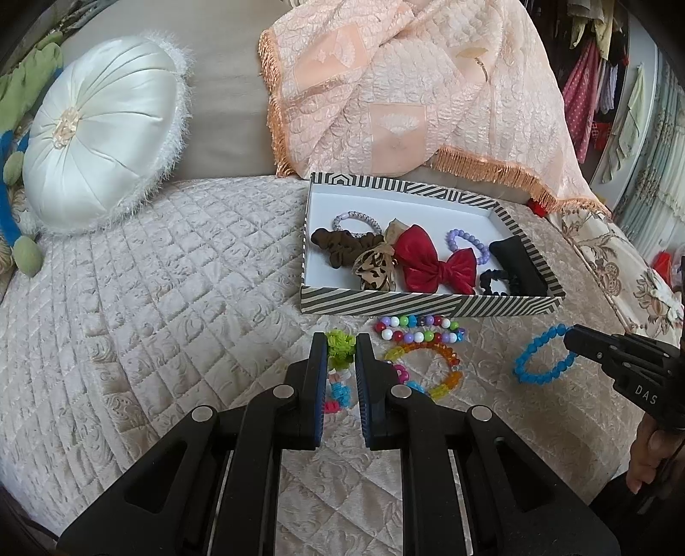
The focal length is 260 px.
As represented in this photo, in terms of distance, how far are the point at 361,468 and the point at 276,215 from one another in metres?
0.306

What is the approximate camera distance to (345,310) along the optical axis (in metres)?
0.234

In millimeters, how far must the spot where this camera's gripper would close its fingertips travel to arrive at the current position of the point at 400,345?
109

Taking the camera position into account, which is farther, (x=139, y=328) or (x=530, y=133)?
(x=530, y=133)

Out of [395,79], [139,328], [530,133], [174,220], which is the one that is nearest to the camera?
[139,328]

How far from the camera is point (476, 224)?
1.297 feet

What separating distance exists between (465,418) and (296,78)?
0.452 meters

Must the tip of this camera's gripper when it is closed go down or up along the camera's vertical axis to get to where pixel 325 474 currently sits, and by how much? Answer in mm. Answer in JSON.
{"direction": "down", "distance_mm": 93}

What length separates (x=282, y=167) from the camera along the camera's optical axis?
0.431m

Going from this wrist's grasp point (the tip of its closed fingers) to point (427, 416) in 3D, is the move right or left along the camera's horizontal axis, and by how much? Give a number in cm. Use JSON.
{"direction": "right", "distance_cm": 2.5}

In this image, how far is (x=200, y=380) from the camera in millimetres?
177

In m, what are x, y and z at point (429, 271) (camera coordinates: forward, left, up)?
(0.265, -0.094, 0.009)

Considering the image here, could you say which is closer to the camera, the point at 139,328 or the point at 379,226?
the point at 139,328

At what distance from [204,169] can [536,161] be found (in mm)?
739

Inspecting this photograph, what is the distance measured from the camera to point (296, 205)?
0.364m

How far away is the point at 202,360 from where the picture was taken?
190 millimetres

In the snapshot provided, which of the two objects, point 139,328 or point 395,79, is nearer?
point 139,328

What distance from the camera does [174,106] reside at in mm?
279

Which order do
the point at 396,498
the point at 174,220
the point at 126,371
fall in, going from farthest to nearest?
the point at 174,220 > the point at 126,371 > the point at 396,498

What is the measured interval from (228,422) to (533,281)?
0.358 meters

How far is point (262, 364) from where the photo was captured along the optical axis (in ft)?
0.642

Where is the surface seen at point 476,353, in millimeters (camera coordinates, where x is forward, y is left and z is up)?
(224, -132, -71)

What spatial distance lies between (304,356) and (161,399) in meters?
0.126

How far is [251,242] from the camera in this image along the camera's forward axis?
0.299 meters

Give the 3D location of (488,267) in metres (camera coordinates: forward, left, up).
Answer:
(0.317, -0.201, 0.017)

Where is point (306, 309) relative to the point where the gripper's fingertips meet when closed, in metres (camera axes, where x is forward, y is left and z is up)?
(0.100, 0.029, 0.010)

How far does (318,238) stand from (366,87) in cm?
31.6
